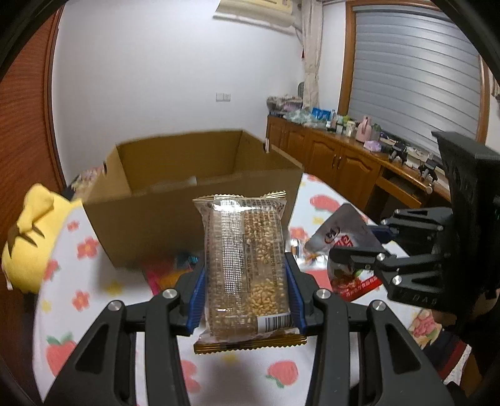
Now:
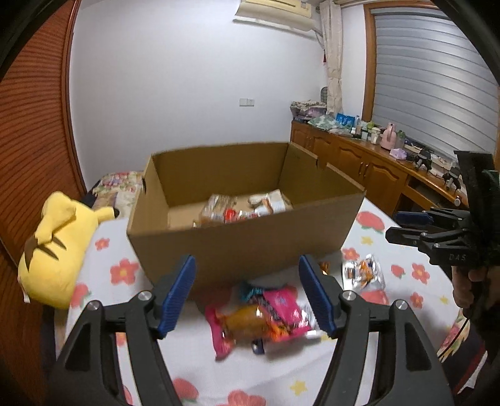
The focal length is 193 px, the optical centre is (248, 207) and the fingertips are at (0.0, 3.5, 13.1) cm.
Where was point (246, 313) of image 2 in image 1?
[177, 277]
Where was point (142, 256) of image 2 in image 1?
[95, 225]
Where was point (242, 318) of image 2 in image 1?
[171, 281]
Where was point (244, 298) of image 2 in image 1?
[181, 266]
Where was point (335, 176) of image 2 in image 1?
[278, 157]
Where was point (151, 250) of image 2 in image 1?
[103, 218]
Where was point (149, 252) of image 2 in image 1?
[101, 220]
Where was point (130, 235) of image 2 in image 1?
[85, 205]
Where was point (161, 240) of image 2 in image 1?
[111, 207]
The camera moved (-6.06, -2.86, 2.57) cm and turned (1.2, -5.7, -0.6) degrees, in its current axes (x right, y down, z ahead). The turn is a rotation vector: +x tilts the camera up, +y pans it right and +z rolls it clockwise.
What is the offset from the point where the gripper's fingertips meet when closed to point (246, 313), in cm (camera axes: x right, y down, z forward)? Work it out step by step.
In image 1: (177, 277)
Lens distortion: too large to triangulate
Estimated depth ≈ 18.0 cm
Right of the camera ≈ -0.2 cm
Down from the camera ≈ 11.2 cm
Offset = (right, down, depth) − fingertips = (-0.2, 11.2, 18.0) − (0.0, 3.5, 13.1) = (-0.2, 7.7, 4.9) cm
Between the fingers? no
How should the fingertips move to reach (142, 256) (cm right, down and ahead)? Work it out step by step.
In image 1: (95, 225)
Lens distortion: too large to triangulate
Estimated depth ≈ 16.5 cm
Right of the camera ≈ -10.5 cm
Down from the camera ≈ 4.9 cm
Offset = (right, down, depth) − fingertips = (-10.5, 4.9, 16.5) − (0.0, 3.5, 13.1) = (-10.5, 1.4, 3.4) cm
Between the fingers? no
